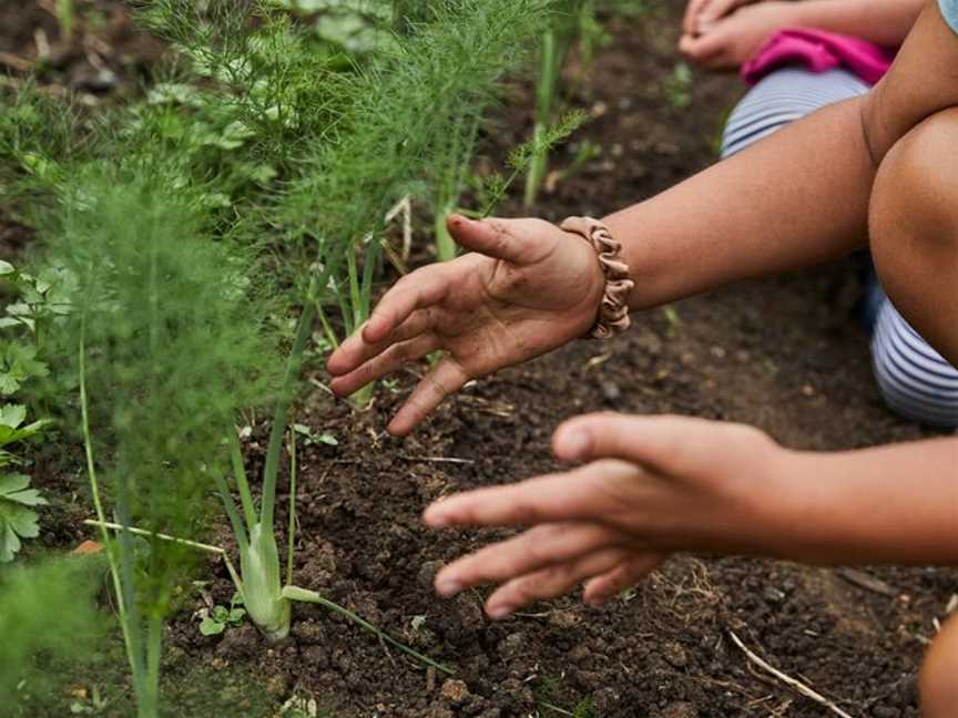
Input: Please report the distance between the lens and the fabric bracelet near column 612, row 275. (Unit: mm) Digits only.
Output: 1110
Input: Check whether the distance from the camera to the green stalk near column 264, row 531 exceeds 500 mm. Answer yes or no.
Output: Yes
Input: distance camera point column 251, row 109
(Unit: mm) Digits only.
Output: 1089
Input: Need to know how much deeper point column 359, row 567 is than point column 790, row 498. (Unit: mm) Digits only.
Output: 254
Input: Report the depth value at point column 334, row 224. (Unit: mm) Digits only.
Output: 977
